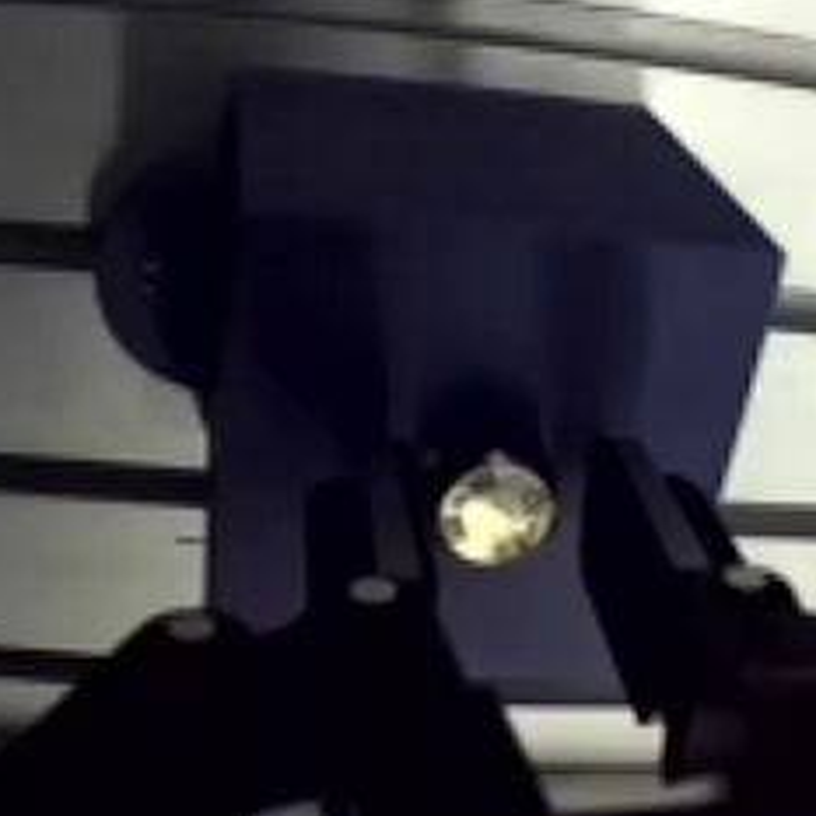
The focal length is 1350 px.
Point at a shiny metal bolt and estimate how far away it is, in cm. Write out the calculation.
Location: (499, 509)
Edge pixels: (454, 555), (536, 474)
Size in pixels = √((536 − 454)² + (555 − 474)²) = 115 px
Actual size ≈ 1.6 cm
Distance from the camera = focal length × actual size / size in pixels = 1350 × 1.6 / 115 = 18.8 cm
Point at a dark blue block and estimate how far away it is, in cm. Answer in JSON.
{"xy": [506, 274], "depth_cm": 16.9}
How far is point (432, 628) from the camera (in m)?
0.131
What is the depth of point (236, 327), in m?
0.172
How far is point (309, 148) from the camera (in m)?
0.189
